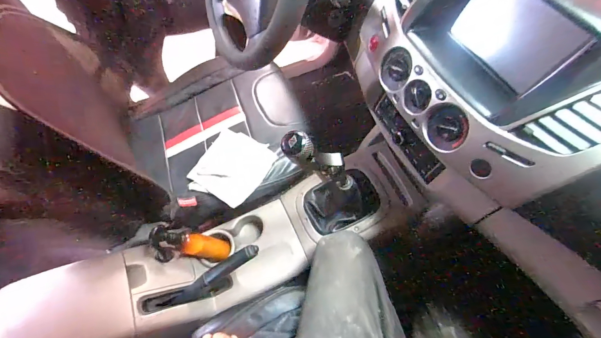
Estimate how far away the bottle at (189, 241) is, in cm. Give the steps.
Endpoints: (148, 235), (230, 254)
True size: about 19.1 cm
Size in pixels = sqrt((230 - 148)^2 + (254 - 235)^2) = 84 px
Focal length: about 310 px
Distance = focal length * true size / size in pixels = 310 * 19.1 / 84 = 70.5 cm
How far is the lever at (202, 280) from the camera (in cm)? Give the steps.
Endpoints: (165, 306), (257, 246)
True size: about 22.2 cm
Size in pixels = sqrt((257 - 165)^2 + (306 - 246)^2) = 110 px
Distance = focal length * true size / size in pixels = 310 * 22.2 / 110 = 62.6 cm
